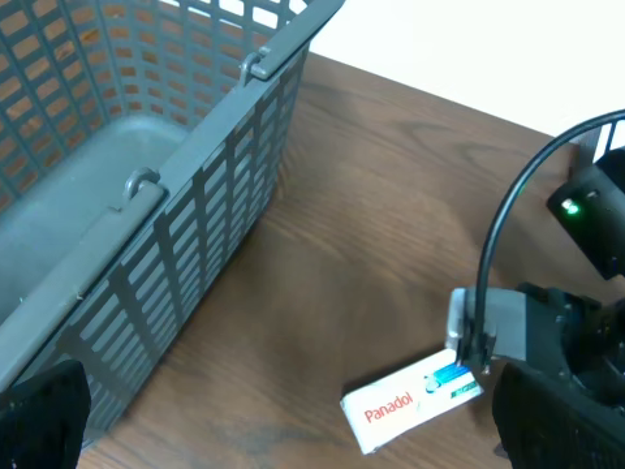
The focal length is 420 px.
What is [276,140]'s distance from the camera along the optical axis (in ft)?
1.158

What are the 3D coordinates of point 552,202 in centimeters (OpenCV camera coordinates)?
(15.2, -2.0, 27.4)

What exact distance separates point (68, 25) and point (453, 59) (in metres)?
0.510

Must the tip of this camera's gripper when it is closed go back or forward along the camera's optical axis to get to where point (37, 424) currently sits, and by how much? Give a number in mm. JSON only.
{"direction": "back", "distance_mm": 20}

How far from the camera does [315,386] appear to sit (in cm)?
41.5

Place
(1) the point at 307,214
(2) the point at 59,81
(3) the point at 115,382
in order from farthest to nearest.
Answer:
(1) the point at 307,214 → (2) the point at 59,81 → (3) the point at 115,382

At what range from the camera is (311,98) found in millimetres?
645

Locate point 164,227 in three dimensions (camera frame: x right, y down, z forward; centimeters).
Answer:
(-7.8, -0.4, 21.8)

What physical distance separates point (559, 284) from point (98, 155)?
572 mm

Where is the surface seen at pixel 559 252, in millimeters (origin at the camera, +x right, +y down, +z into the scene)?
(307, 22, 542)

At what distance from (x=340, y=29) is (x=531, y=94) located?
30.3cm

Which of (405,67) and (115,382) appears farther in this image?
(405,67)

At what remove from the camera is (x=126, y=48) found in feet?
1.463

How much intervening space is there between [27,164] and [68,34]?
0.141 meters

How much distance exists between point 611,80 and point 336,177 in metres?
0.387

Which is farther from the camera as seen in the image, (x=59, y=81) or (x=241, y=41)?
(x=59, y=81)

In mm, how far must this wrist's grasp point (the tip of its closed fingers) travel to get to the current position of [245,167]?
231

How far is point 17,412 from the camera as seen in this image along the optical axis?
6.9cm

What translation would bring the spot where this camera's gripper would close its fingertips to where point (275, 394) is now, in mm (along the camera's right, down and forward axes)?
(-30, 120, 311)

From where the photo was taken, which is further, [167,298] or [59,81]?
[59,81]

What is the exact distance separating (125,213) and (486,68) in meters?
0.614

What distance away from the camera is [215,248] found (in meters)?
0.355

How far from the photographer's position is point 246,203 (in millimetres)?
373

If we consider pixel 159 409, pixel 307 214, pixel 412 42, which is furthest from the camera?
pixel 412 42

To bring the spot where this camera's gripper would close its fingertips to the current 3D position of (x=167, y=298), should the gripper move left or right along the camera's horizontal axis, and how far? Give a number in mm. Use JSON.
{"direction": "left", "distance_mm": 97}

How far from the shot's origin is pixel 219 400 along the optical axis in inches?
15.56

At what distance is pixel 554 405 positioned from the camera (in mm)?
77
